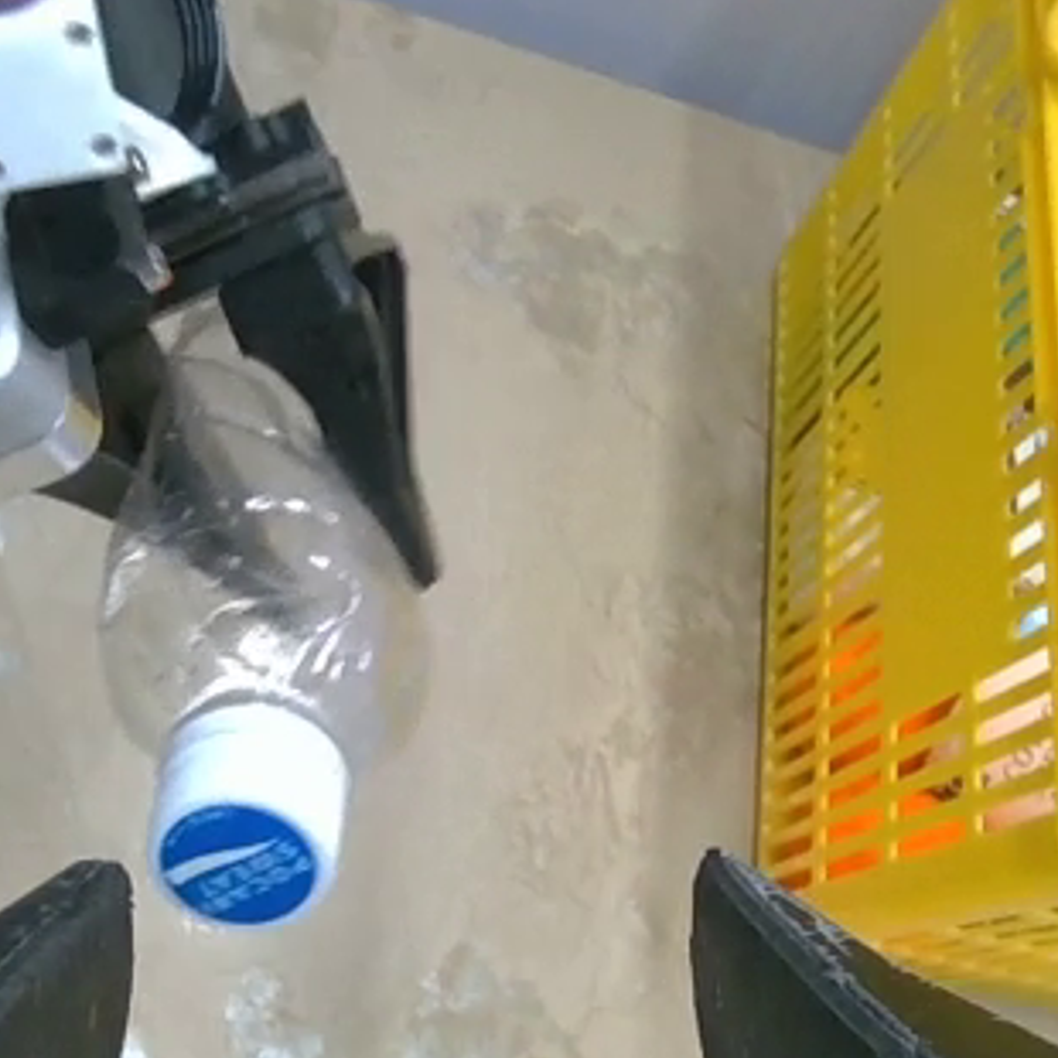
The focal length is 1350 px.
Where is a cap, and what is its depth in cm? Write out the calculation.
Position in the image: (250, 783)
Endpoints: (231, 921), (267, 706)
Size in pixels = √((267 − 231)² + (921 − 706)²) = 218 px
Real size ≈ 3.5 cm
Depth = focal length × real size / size in pixels = 1350 × 3.5 / 218 = 21.7 cm
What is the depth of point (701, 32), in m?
0.74
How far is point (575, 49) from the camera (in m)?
0.75
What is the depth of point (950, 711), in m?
0.47
